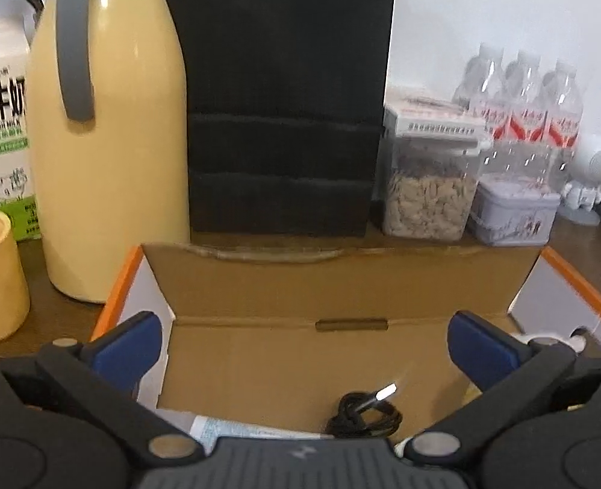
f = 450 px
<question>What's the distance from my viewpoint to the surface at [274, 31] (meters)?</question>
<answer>about 0.403 m</answer>
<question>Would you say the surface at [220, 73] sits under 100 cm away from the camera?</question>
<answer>yes</answer>
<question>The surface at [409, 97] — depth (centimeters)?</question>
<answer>about 48.4 cm</answer>
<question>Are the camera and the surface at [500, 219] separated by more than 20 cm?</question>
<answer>yes</answer>
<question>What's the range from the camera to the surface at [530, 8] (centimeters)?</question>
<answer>about 49.5 cm</answer>
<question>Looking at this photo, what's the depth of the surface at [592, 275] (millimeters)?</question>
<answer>about 447 mm</answer>
